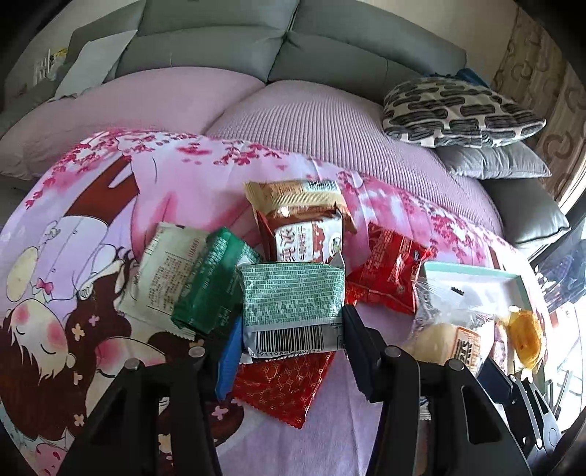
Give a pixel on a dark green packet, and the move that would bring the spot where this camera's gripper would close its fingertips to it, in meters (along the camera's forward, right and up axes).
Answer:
[212,289], offset (0.000, -0.048, 0.012)

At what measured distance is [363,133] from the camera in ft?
1.234

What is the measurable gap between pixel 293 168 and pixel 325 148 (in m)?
0.100

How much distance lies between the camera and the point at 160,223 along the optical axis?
0.173 m

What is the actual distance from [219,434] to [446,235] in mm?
346

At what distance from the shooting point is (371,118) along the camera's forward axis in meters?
0.435

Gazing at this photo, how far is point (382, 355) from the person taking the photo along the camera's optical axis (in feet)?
0.244

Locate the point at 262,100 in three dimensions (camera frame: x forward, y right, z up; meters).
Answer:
(0.415, -0.065, 0.339)

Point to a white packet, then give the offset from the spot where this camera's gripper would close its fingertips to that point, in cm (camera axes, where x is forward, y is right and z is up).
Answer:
[165, 275], offset (1.1, -9.0, 1.8)

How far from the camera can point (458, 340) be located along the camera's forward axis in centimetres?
9.9

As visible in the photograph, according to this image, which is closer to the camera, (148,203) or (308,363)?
(308,363)

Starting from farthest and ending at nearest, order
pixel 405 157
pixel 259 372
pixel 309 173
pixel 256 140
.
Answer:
pixel 405 157 > pixel 256 140 > pixel 309 173 > pixel 259 372

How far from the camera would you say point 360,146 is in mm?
352

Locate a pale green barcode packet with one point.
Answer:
(293,304)

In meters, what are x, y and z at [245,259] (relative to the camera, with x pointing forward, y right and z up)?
(0.155, -0.033, -0.005)

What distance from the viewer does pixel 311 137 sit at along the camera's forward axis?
336mm

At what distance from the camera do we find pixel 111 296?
0.133 m

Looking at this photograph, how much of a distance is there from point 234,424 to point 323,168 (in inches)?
11.67

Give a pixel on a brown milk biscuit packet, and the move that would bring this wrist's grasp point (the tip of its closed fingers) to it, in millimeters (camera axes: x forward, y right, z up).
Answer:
(304, 223), offset (37, 10, 56)

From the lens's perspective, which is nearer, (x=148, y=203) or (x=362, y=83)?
(x=148, y=203)

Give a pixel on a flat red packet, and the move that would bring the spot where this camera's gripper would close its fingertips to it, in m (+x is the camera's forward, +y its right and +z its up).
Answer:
[282,385], offset (0.001, -0.006, -0.054)

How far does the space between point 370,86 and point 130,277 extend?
2.886 feet
